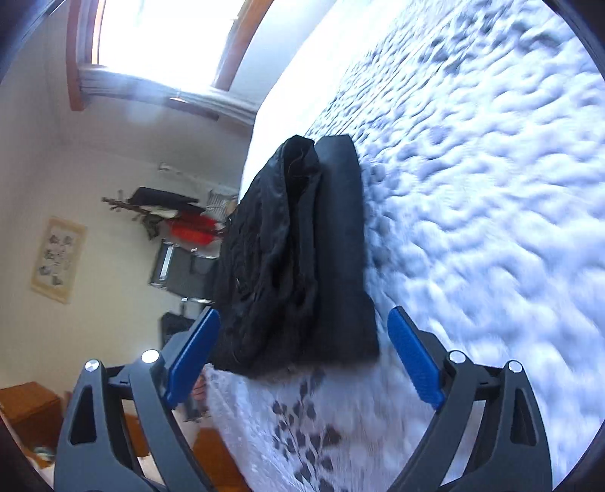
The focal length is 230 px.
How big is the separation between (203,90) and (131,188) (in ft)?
4.708

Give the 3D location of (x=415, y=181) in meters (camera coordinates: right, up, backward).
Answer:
(0.076, 0.049, -0.143)

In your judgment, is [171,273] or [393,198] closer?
[393,198]

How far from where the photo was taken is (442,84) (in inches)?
4.75

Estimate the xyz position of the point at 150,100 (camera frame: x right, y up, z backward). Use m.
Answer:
(-1.689, 1.654, -1.710)

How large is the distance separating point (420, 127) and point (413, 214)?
7.3 centimetres

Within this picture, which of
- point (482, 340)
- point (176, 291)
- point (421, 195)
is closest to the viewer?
point (482, 340)

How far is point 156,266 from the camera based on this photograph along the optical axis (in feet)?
5.124

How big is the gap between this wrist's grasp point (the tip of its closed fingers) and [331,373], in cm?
7.7

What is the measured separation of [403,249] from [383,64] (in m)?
0.230

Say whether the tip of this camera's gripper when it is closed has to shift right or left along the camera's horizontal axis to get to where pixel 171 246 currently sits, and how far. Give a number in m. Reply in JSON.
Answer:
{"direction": "left", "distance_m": 1.138}

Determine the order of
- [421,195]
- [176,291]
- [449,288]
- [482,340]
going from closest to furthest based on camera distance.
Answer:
[482,340], [449,288], [421,195], [176,291]

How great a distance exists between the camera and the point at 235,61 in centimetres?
144.6

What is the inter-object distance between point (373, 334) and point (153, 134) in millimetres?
3038

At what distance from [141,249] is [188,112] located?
1.571 meters

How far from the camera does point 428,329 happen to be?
110mm

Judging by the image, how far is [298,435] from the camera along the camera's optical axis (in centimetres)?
18.7

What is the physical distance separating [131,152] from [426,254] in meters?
3.271

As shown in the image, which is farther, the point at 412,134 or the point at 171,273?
the point at 171,273

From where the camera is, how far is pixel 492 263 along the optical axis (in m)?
0.085

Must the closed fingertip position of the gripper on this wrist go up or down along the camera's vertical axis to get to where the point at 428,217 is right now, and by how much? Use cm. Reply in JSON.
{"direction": "up", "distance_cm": 5.8}

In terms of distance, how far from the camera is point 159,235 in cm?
218.6

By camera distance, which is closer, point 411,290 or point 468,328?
point 468,328

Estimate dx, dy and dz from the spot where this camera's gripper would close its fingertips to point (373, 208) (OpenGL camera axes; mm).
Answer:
(53, 71, -48)

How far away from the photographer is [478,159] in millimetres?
97

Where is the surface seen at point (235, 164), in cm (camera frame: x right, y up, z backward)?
(-84.6, 106.6, -261.5)

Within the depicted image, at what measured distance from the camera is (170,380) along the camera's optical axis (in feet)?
0.200
